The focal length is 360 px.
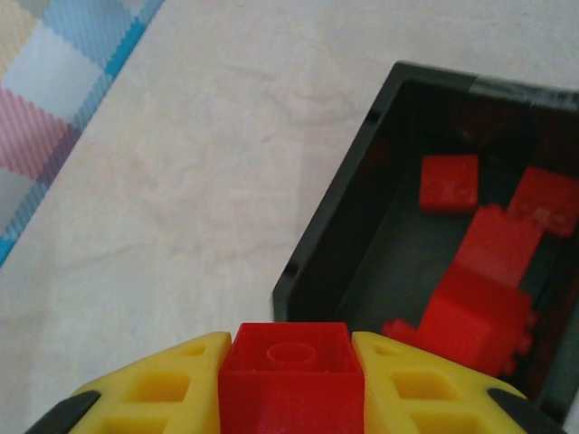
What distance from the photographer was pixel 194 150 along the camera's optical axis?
34.4 centimetres

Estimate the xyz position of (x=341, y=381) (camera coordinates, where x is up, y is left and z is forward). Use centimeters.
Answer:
(-3.2, -1.1, 7.0)

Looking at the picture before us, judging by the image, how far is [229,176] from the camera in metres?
0.315

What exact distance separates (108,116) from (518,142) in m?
0.417

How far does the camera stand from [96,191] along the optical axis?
387mm

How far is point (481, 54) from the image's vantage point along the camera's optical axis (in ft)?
0.828

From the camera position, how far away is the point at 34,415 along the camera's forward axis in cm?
32.6

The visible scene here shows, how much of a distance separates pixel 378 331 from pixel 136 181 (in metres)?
0.278

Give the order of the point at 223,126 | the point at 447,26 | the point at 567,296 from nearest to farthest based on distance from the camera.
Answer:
1. the point at 567,296
2. the point at 447,26
3. the point at 223,126

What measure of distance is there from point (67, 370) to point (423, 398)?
1.180ft

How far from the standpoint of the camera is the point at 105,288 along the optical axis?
33.8cm

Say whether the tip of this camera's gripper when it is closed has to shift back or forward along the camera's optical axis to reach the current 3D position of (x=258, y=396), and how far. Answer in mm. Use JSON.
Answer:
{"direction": "back", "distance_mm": 22}

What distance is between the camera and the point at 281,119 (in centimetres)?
31.0

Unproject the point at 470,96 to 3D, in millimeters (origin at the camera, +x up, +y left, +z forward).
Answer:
(59, -89, 169)

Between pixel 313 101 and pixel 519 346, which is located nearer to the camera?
pixel 519 346

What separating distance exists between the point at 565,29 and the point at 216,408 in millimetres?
306

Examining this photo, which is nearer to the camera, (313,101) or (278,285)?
(278,285)

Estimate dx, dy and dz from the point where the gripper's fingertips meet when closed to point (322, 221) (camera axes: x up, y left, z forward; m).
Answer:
(0.033, -0.017, 0.085)

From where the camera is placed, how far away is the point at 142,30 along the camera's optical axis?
501 mm

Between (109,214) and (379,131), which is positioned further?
(109,214)

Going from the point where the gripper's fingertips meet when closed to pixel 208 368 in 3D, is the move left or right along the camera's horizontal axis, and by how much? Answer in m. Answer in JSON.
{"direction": "left", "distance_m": 0.017}

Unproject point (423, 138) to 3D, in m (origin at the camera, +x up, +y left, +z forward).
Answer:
(0.050, -0.088, 0.224)

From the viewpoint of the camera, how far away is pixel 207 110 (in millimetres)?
352

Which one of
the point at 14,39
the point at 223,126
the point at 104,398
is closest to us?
the point at 104,398

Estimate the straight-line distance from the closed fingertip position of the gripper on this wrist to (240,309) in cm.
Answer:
18.6

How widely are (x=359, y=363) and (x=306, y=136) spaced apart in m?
0.240

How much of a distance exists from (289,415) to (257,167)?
9.84 inches
